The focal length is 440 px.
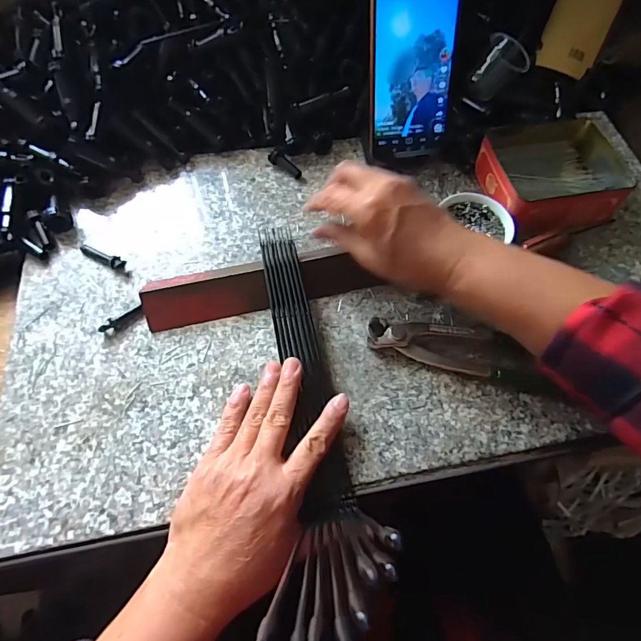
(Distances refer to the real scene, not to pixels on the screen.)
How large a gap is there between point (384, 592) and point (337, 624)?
2.25 inches

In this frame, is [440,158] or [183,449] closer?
[183,449]

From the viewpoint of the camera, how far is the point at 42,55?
1.384 feet

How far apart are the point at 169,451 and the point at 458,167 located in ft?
1.273

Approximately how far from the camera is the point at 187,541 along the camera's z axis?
28.7 centimetres

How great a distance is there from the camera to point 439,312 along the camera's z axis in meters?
0.382

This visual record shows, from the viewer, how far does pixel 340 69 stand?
1.455ft

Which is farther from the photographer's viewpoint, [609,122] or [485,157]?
[609,122]

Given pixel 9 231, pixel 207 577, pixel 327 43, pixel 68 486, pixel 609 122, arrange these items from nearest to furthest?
1. pixel 207 577
2. pixel 68 486
3. pixel 9 231
4. pixel 327 43
5. pixel 609 122

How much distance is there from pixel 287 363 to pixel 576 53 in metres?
0.518

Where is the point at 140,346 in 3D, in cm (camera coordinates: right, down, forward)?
(-14.8, 2.1, 37.0)

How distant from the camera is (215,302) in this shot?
38.0cm

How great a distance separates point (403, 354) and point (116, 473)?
0.234 m

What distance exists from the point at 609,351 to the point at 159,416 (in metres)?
0.311

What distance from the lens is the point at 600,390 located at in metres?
0.268

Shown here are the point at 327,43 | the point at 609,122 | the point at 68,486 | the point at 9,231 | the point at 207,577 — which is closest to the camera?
the point at 207,577

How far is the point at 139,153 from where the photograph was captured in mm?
442

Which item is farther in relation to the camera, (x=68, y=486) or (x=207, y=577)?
(x=68, y=486)

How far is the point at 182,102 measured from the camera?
44.2 cm

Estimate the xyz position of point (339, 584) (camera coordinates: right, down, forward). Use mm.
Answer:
(21, 273, 474)

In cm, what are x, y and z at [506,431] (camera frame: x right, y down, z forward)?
(14.4, 8.4, 33.8)

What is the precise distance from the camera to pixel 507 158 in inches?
20.49

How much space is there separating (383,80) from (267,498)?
362 mm
